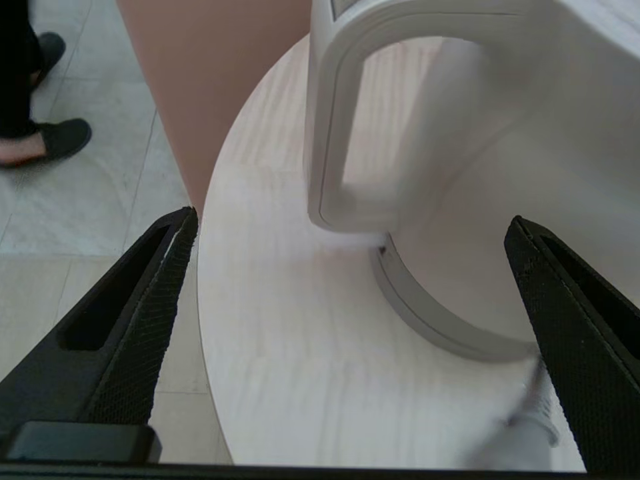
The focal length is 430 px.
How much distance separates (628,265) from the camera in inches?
5.75

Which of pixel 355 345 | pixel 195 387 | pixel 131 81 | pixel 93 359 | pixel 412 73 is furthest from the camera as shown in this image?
pixel 131 81

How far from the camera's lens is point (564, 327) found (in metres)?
0.10

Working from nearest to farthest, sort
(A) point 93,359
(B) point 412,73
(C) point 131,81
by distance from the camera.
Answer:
1. (A) point 93,359
2. (B) point 412,73
3. (C) point 131,81

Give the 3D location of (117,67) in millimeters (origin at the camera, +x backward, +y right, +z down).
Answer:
(-1391, -655, -555)

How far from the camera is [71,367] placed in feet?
0.24

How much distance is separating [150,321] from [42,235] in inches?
47.62

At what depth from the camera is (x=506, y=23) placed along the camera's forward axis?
11.5cm

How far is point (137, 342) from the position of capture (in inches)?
3.36

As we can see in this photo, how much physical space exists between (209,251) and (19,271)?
102.9 centimetres

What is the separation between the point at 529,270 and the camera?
11.4 cm

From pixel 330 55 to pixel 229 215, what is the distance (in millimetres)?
174

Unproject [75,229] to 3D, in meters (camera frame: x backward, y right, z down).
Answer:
(-1.112, -0.633, -0.029)

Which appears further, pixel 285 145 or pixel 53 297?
pixel 53 297

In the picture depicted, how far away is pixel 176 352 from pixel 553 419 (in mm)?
897

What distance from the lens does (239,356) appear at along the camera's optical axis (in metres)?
0.24

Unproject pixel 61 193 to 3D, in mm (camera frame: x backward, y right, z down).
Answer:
(-1158, -698, -125)

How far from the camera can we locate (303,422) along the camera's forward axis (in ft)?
0.75

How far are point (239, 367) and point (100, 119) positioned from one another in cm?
128.6

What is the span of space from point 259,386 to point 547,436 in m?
0.15

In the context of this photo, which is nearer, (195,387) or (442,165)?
(442,165)

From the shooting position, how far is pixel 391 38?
12.1 centimetres

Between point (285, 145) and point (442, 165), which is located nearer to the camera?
point (442, 165)
